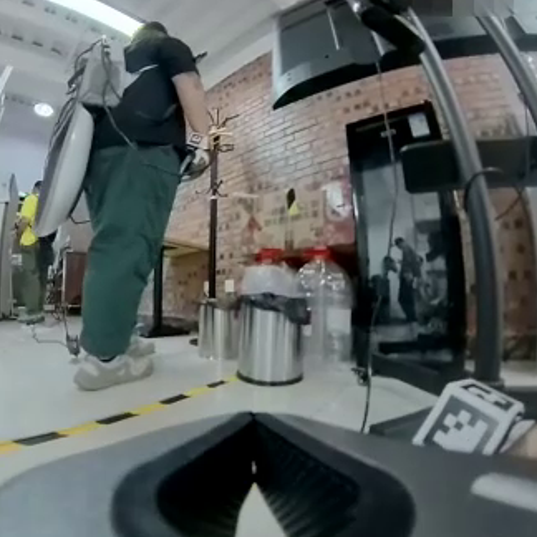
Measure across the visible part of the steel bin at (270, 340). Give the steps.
True span ≈ 20.2 cm
Edges: (240, 338), (303, 339)
Span in pixels = √((303 - 240)² + (339 - 338)²) = 63 px
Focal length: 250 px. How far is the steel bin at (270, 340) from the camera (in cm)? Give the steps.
Distance = focal length · true span / span in pixels = 250 · 20.2 / 63 = 80.2 cm
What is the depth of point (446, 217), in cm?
68.2
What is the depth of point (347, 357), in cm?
91.6
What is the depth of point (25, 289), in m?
2.297
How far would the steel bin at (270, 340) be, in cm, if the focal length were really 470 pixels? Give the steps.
Distance = focal length · true span / span in pixels = 470 · 20.2 / 63 = 150.7 cm
